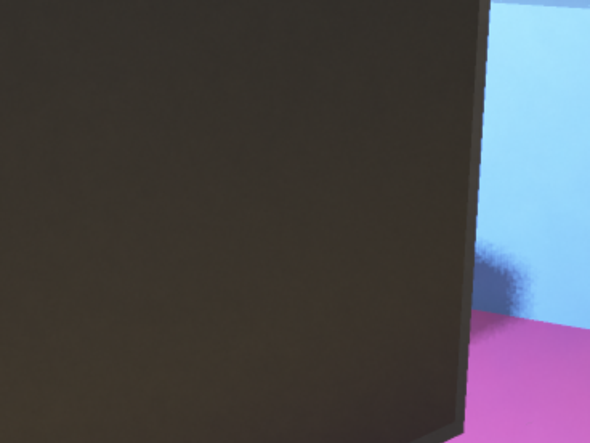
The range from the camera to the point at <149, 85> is 43.5cm.
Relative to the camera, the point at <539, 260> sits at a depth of 93.9cm.
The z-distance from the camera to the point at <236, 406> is 51.1cm.
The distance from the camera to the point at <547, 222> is 92.6cm.
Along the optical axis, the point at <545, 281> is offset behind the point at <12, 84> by 54.4cm.
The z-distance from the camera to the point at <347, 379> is 55.5cm.
